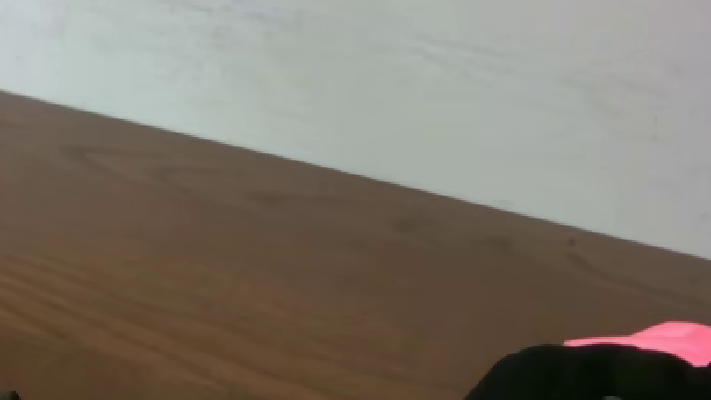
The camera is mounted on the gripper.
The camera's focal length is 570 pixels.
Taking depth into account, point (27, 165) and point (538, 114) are 0.49 metres apart.
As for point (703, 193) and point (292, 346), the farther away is point (703, 193).
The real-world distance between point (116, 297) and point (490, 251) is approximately 0.33 metres.
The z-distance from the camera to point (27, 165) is 0.50 metres.
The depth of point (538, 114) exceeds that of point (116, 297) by 0.22 metres.
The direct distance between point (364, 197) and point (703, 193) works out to 0.34 metres.
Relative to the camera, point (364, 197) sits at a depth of 0.58 metres.
